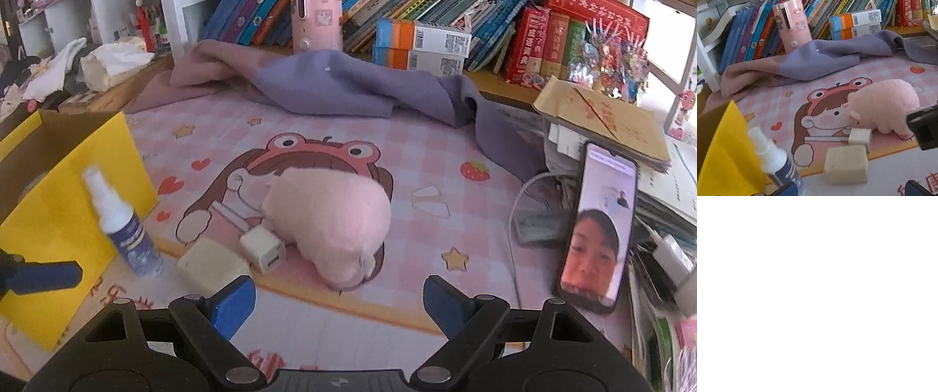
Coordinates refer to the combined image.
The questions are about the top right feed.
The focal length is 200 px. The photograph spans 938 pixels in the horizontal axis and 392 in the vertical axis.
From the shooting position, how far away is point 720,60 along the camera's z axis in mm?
656

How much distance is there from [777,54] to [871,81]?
0.340m

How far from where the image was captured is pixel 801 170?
0.267 metres

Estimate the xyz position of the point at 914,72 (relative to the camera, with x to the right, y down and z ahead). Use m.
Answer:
(0.215, -0.067, 0.402)

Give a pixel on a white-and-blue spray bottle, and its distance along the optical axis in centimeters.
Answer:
(775, 157), 19.0 centimeters

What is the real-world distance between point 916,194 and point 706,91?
677 millimetres

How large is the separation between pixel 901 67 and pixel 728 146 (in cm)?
39.5

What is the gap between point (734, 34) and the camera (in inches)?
23.20

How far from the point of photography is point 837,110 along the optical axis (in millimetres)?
357

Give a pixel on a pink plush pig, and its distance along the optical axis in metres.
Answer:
(884,108), 0.246 metres

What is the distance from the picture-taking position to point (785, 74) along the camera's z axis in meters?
0.464

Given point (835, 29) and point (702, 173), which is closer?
point (702, 173)

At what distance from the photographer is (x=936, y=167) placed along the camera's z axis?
0.667 ft

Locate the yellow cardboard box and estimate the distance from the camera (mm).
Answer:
[726,144], 204 mm

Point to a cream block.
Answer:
(846, 164)

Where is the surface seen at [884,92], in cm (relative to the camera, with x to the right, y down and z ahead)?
(8.8, -1.0, 25.2)

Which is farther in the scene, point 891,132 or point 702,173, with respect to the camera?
point 891,132

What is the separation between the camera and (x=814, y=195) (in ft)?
0.744

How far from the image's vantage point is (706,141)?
0.274 metres

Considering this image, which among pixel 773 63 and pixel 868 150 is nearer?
pixel 868 150

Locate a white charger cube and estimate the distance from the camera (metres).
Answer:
(860, 137), 0.253 metres

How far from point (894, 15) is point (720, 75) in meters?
0.606
